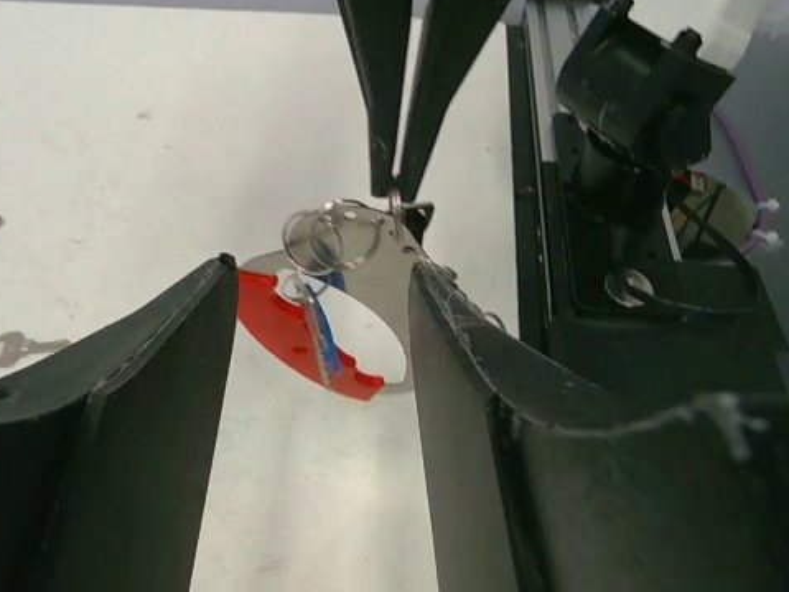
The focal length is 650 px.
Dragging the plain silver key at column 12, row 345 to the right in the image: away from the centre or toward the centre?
Toward the centre
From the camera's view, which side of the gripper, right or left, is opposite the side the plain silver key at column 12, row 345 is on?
Right
